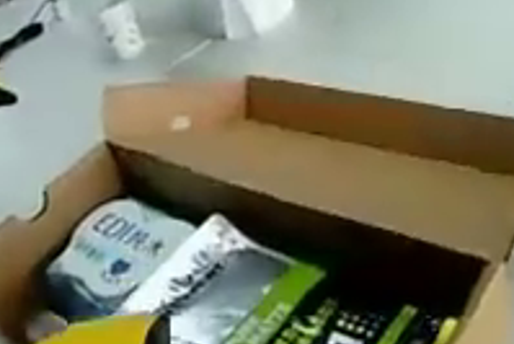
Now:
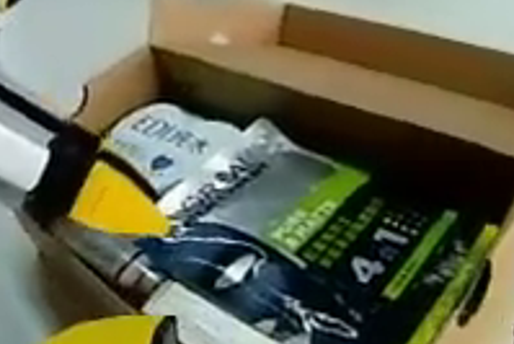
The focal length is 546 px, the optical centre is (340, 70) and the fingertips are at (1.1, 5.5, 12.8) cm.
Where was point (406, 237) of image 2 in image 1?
[361, 340]
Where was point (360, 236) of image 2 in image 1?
[314, 342]
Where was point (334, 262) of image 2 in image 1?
out of view
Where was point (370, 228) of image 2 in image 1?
[324, 333]
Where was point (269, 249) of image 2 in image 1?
out of view
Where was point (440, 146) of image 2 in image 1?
[393, 242]
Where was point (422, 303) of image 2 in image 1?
out of view
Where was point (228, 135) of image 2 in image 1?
[183, 235]
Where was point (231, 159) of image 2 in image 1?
[186, 261]
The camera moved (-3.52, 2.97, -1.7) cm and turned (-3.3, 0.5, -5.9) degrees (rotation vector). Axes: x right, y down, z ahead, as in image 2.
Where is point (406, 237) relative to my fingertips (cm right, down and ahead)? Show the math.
Same point in image 1: (361, 340)
Lens distortion: large, but it has little effect on this depth
Without the rotation = (361, 340) rotated by (3.3, -0.5, 5.9) degrees = (330, 302)
Parallax in x = 330 - 406 = -76 px
Pixels from centre = 330 - 340 = -10 px
Depth = (focal length * move right - pixels from centre * move ahead) / parallax = (546 * (-3.52) - (-10) * (-1.7)) / (-76) = (-1921.92 - 17) / (-76) = -1938.92 / (-76) = 25.5 cm
Right of the camera ≈ 3.2 cm
Down from the camera ≈ 8.1 cm
From the fingertips = (right, down, depth) - fingertips = (3.2, 8.1, 25.5) - (1.1, 5.5, 12.8) = (2.1, 2.6, 12.7) cm
Between the fingers? no
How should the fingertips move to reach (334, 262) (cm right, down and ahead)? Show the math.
Same point in image 1: out of view, so can't triangulate
Depth ≈ 23.4 cm
Right of the camera ≈ -0.3 cm
Down from the camera ≈ 8.6 cm
From the fingertips = (right, down, depth) - fingertips = (-0.3, 8.6, 23.4) - (1.1, 5.5, 12.8) = (-1.4, 3.1, 10.6) cm
Between the fingers? no
